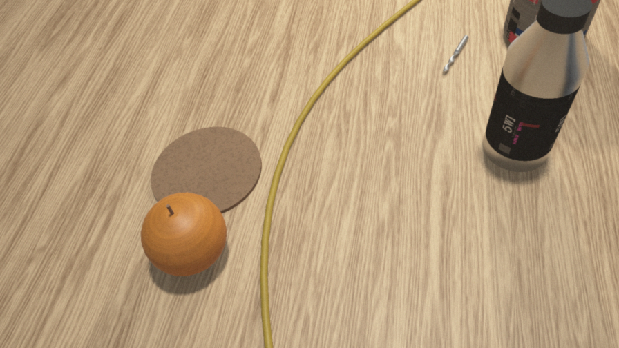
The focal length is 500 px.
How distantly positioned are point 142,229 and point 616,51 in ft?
1.545

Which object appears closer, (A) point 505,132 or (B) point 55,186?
(A) point 505,132

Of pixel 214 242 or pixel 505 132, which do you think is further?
pixel 505 132

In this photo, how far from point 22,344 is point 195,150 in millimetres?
205

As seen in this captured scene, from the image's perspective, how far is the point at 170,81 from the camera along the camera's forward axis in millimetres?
533

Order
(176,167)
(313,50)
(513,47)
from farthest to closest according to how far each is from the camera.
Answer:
(313,50) → (176,167) → (513,47)

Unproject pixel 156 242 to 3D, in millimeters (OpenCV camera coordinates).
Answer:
(-108, 49, 355)

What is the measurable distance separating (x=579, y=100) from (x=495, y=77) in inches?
3.02

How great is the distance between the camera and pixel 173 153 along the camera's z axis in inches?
18.36

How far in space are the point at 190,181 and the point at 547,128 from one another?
0.968ft

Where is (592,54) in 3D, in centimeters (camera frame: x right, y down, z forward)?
(27.9, -11.7, 49.5)

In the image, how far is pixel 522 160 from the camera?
409 millimetres

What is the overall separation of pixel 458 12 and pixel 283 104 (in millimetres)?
227

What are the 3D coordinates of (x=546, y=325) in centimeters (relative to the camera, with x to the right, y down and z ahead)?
(16.2, 10.4, 34.4)

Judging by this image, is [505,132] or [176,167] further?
[176,167]

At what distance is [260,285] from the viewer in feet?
1.237

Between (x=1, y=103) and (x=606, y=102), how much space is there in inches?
23.90

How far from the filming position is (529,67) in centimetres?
34.4

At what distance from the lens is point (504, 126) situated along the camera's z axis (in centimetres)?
39.2

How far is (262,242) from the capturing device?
39.9 cm

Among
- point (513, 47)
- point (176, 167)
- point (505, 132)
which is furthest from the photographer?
point (176, 167)

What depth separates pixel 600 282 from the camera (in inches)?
14.10

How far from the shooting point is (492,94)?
0.476 metres
